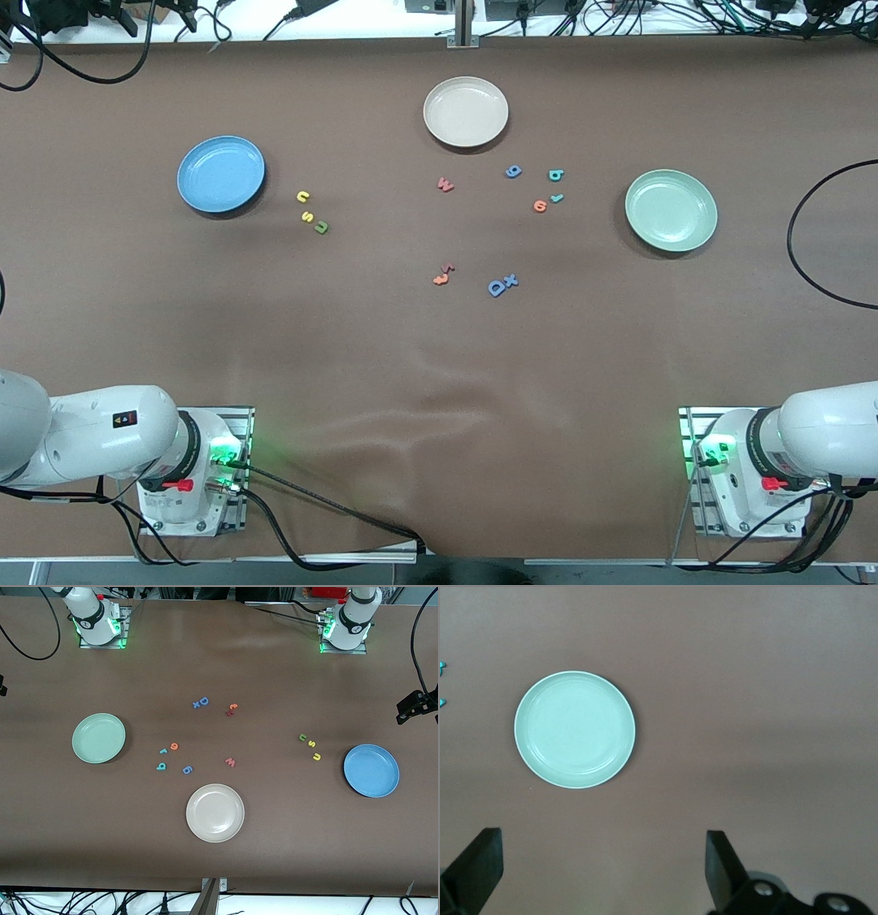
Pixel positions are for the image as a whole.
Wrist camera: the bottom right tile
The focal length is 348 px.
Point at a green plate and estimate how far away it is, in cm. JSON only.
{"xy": [575, 728], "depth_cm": 59.0}
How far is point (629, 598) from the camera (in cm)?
55.5
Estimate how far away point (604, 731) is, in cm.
59.0
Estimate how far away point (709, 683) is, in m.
0.580
